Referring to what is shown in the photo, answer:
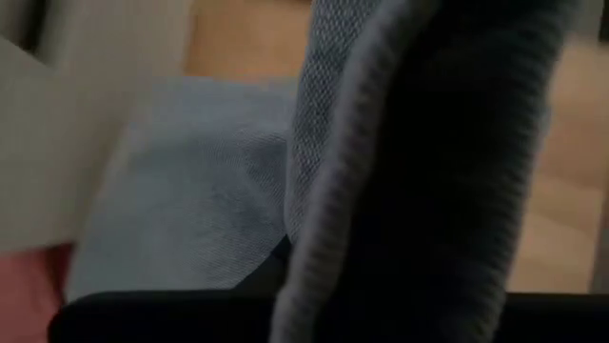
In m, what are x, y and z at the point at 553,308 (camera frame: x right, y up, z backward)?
(0.028, -0.016, -0.035)

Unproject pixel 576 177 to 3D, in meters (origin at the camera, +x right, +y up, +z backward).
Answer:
(0.274, -0.005, -0.310)

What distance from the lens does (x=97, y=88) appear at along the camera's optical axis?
0.206 m

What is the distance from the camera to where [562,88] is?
1.064ft

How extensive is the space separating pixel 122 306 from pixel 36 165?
0.192 m

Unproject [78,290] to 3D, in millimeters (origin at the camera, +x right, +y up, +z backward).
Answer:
(-148, -76, -197)

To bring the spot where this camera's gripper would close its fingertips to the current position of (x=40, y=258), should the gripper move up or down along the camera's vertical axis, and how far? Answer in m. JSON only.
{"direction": "down", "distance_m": 0.045}

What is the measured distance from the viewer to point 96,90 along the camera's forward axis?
20.6 centimetres

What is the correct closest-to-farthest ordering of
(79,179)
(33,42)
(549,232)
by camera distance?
(33,42), (79,179), (549,232)

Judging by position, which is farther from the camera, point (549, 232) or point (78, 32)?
point (549, 232)

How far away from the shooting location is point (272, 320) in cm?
3.6

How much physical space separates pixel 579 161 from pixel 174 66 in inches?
16.62

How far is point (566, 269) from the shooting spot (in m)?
0.297

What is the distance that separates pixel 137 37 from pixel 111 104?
0.061m

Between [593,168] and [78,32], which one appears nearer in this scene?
[78,32]

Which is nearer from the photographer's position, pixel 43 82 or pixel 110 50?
pixel 43 82

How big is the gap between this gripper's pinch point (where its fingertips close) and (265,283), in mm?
53

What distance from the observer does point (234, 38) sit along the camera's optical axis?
1.089ft

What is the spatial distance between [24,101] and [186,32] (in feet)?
0.667

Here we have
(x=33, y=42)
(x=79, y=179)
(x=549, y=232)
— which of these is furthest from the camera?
(x=549, y=232)

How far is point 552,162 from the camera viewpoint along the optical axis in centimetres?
31.2

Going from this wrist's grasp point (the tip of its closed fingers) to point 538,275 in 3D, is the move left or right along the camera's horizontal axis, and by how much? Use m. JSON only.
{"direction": "right", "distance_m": 0.213}

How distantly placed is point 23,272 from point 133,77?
16.5cm

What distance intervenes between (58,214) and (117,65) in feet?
0.364

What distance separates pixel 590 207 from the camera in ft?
1.003

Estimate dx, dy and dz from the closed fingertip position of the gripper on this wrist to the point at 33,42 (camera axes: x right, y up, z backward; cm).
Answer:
(-15.1, 8.5, -4.8)

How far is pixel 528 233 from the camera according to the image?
0.301 metres
